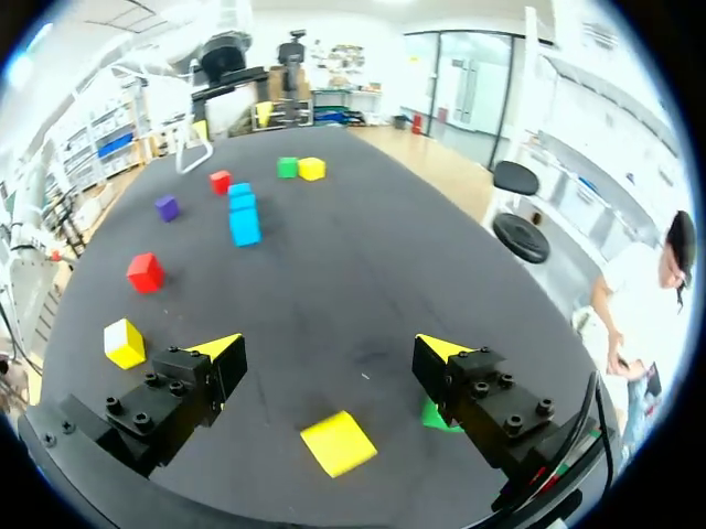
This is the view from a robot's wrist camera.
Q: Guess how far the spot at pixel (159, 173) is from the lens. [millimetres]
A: 454
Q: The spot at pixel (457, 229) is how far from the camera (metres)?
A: 0.301
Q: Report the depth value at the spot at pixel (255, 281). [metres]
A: 0.220
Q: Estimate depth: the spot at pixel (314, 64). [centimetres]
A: 314.0
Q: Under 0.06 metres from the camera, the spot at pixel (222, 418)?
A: No
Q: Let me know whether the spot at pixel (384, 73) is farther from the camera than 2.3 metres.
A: Yes
